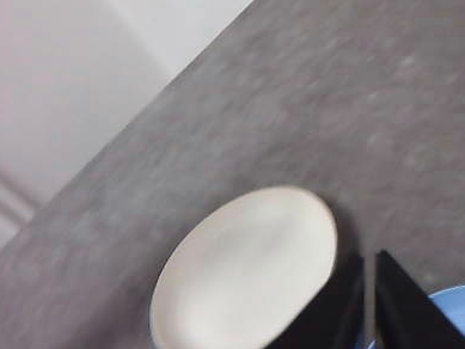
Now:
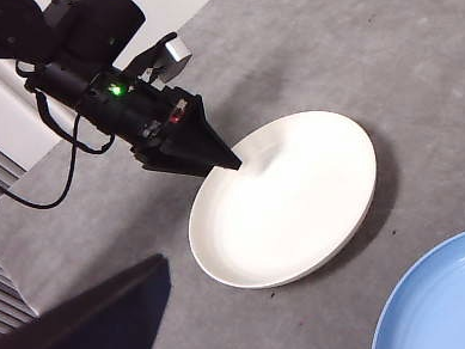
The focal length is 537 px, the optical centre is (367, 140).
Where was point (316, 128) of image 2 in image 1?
[276, 205]
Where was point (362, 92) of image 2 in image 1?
[320, 166]
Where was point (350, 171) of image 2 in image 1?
[312, 245]
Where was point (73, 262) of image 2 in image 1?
out of view
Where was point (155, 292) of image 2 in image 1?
on the gripper
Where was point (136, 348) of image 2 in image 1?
on the gripper
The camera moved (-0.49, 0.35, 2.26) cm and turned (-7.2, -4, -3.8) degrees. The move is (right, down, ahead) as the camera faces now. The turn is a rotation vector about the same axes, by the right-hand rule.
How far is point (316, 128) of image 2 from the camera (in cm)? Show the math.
Same point in image 1: (276, 205)
Lens distortion: small
With the camera's turn undone = (276, 205) rotated by (7.2, 4, 3.8) degrees = (313, 132)
Parallax in y = 132 - 128 = 4 px, too small to triangulate
Depth ≈ 57.4 cm
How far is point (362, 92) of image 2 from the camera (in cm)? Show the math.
Same point in image 1: (320, 166)
Lens distortion: small
With the camera's turn undone = (320, 166) rotated by (7.2, 4, 3.8) degrees = (358, 97)
Parallax in y = 97 - 92 = 5 px, too small to triangulate
Depth ≈ 60.6 cm
